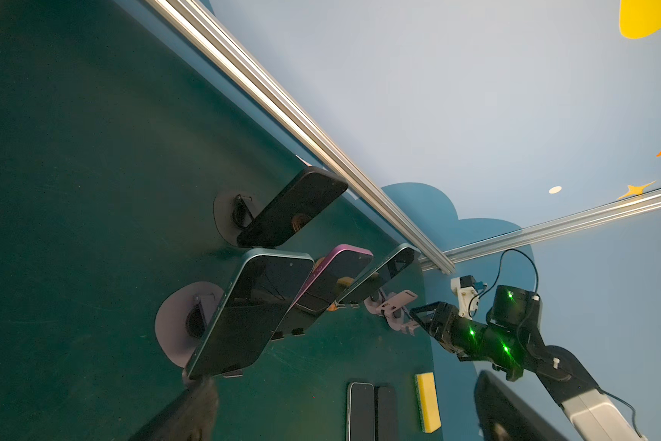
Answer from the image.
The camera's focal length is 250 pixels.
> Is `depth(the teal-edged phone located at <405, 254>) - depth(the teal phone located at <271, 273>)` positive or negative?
positive
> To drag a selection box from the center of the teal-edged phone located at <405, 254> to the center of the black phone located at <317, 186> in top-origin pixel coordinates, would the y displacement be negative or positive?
negative
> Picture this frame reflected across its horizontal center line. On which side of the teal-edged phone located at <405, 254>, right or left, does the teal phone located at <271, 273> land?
left
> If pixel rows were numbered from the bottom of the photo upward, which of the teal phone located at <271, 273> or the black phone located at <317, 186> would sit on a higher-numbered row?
the black phone
